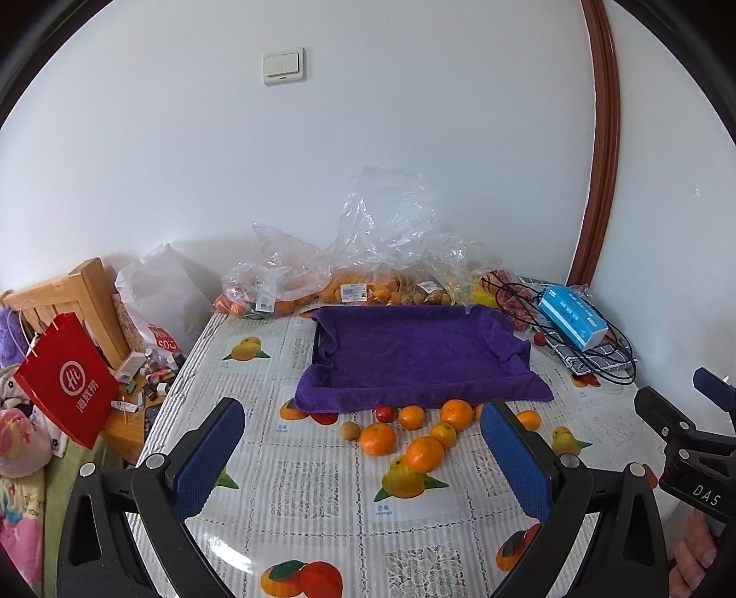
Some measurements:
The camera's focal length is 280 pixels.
From point (273, 390), how far is the fruit-print plastic tablecloth at pixel (322, 488) in m?

I'd say 0.174 metres.

From point (221, 486), how far is point (147, 184) in m?

I'd say 0.705 metres.

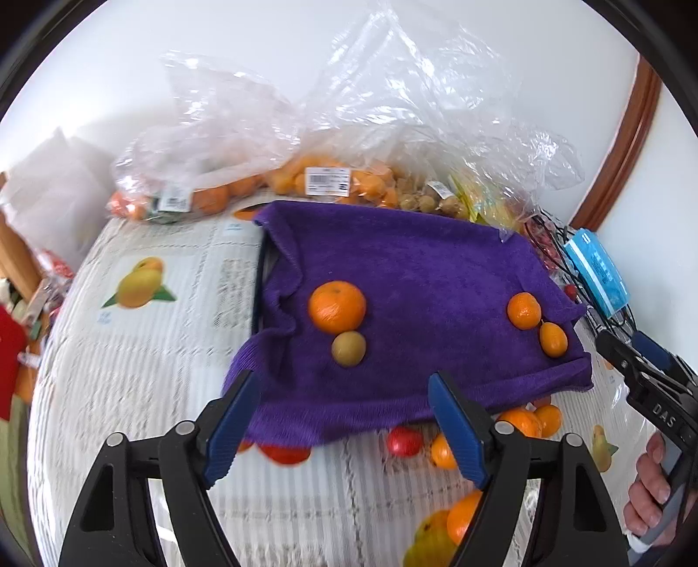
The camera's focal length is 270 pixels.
From the small greenish-brown fruit at pixel (348, 348), how far is point (551, 406) in m?

I'd say 0.193 metres.

From the purple towel at pixel (415, 279), how far is the small red fruit at pixel (405, 441) in m?

I'd say 0.160 metres.

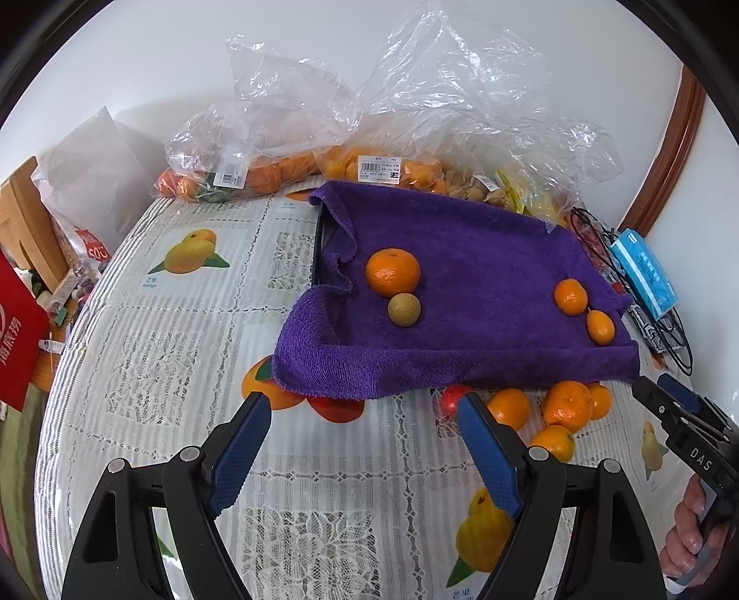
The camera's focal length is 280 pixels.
From point (173, 464), how far is the small brown fruit at pixel (404, 310) in m?

I'd say 0.169 metres.

From the red fruit at pixel (451, 399), how far is the orange at pixel (393, 271) in m?

I'd say 0.100 metres.

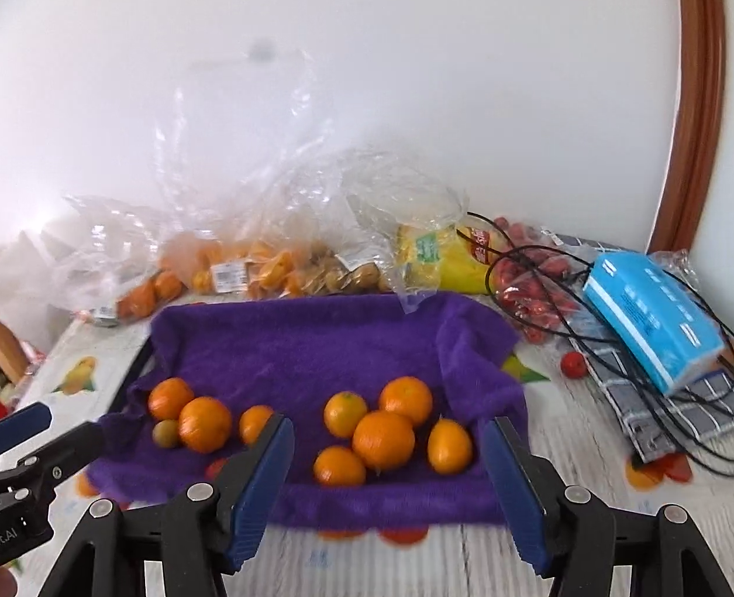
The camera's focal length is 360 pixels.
From the blue packet at pixel (653, 321), how far is the purple towel at pixel (312, 353) in m?

I'd say 0.329 metres.

From point (493, 328), how far is point (579, 469) in m?

I'd say 0.152 metres.

